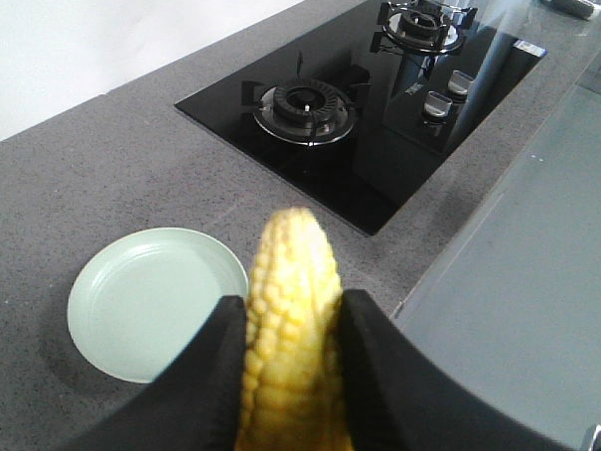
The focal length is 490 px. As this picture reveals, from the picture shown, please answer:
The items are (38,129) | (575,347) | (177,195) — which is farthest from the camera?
(575,347)

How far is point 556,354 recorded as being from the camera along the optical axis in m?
1.50

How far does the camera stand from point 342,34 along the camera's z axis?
99.7 cm

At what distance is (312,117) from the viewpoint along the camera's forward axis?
760mm

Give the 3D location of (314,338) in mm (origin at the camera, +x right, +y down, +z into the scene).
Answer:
(3, 24, 108)

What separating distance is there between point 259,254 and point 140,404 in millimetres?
51

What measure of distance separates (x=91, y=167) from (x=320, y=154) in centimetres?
33.3

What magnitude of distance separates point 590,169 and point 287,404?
230.9 centimetres

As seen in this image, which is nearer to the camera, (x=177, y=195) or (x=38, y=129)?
(x=177, y=195)

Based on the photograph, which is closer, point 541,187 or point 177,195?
point 177,195

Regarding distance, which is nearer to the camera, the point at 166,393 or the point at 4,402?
the point at 166,393

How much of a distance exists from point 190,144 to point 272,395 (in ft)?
2.22

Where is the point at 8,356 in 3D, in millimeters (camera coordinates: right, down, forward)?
(-300, 134, 510)

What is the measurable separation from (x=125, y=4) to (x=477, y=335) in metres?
1.30

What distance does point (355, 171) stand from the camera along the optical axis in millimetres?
735

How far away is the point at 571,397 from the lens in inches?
55.66

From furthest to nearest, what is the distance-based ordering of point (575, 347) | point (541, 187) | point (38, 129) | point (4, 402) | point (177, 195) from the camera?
point (541, 187) > point (575, 347) > point (38, 129) > point (177, 195) > point (4, 402)

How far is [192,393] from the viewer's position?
0.08m

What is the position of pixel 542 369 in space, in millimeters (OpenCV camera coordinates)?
(698, 413, 1462)

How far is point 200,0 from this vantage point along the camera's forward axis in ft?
2.78

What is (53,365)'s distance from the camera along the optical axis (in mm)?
508

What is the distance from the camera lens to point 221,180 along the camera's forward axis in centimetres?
69.9

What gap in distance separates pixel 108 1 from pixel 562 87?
83.7cm
